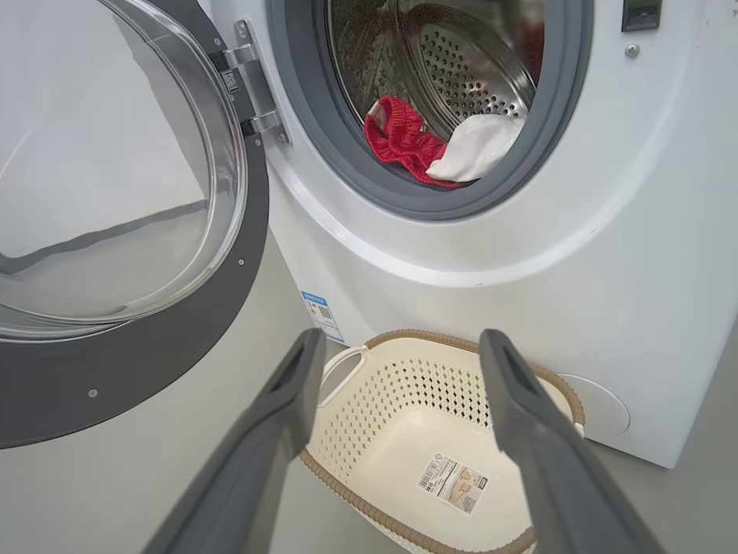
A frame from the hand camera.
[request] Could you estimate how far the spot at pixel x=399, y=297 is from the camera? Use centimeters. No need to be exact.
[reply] approx. 53 cm
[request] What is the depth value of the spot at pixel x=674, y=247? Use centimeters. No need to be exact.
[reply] approx. 27 cm
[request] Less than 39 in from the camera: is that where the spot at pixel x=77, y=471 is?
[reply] yep
